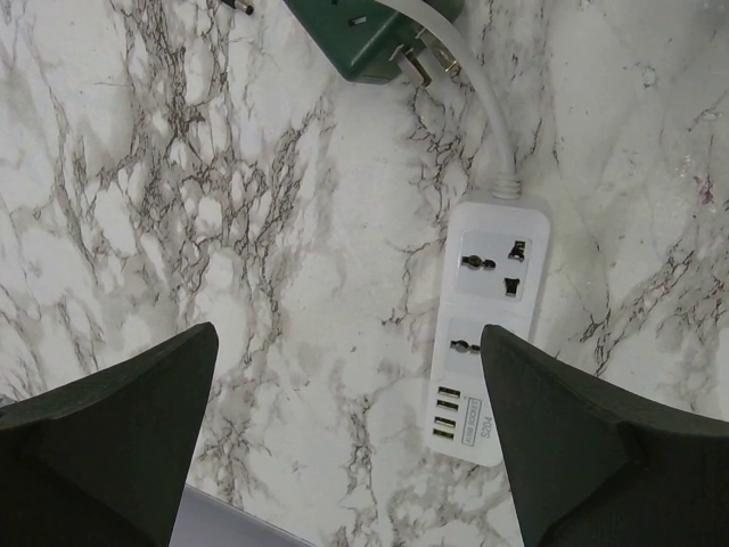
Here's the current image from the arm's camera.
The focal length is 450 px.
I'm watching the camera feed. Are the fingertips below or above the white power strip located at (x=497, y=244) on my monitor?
below
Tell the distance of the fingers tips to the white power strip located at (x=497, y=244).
106 millimeters
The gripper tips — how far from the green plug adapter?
122 millimeters
